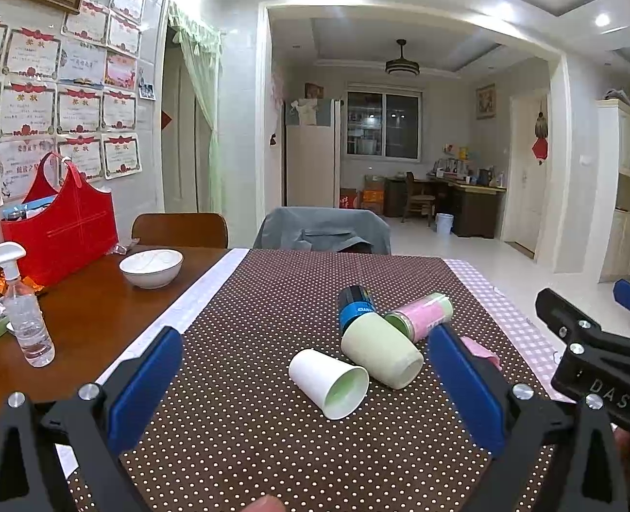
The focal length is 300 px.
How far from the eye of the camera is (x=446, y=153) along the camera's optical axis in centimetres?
481.1

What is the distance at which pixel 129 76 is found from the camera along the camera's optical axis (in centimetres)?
104.2

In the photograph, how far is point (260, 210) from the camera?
8.322 feet

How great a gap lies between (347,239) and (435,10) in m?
2.397

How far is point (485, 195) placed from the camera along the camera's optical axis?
3.618 metres

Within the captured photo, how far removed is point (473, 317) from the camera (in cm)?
55.0

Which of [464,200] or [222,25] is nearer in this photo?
[222,25]

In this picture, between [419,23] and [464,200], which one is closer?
[419,23]

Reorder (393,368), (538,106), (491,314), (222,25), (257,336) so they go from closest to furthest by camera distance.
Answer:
(393,368) → (257,336) → (491,314) → (222,25) → (538,106)

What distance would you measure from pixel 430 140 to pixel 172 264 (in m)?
5.161

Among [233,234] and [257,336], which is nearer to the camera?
[257,336]

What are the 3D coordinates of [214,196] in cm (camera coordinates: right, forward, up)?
(-83.3, 236.4, 49.3)

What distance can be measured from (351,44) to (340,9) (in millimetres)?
1673

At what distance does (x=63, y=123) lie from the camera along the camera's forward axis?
2.361ft

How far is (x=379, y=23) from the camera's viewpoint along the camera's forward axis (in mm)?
2646

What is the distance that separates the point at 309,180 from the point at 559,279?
11.055ft

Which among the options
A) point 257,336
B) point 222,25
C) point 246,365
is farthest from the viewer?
point 222,25

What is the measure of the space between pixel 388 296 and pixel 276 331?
0.275 meters

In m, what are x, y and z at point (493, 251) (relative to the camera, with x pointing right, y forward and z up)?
(2.207, 3.221, 0.029)

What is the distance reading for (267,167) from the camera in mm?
2632

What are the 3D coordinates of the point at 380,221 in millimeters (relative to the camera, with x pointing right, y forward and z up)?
(250, 1126, 130)

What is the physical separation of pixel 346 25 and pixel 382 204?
2.916m

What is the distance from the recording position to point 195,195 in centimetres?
236.3
